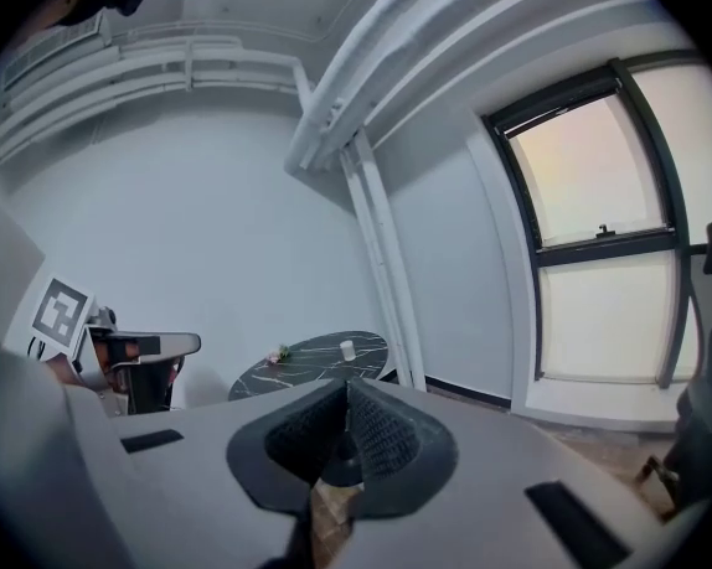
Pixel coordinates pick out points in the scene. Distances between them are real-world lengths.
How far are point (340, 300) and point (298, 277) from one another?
38.8 centimetres

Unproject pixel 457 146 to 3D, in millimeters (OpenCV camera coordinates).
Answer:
(570, -765, 842)

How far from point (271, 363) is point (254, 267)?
0.638m

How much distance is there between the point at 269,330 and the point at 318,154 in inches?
53.19

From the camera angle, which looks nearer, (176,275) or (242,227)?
(176,275)

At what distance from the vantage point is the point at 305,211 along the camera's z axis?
139.5 cm

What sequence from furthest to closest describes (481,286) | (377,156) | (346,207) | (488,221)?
(346,207), (377,156), (481,286), (488,221)

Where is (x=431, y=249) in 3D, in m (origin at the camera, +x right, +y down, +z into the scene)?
(0.497, -0.230, 1.191)

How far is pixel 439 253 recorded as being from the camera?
1.147 m

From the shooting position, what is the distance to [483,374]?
3.484ft

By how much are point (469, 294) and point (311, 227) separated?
120.9 centimetres

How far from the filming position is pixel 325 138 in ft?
3.656

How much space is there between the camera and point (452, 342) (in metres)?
1.221

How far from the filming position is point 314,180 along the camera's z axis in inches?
57.39

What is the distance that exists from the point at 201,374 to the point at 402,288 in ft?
4.592

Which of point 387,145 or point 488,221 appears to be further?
point 387,145

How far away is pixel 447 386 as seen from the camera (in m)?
1.310

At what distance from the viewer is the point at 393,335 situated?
52.96 inches

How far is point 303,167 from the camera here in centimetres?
141.0

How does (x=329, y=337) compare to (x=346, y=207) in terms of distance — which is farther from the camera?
(x=346, y=207)

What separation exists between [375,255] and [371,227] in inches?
7.73

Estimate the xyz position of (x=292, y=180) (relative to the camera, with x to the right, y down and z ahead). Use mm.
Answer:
(-509, -845, 1351)

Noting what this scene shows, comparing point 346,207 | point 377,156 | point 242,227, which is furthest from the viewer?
point 346,207
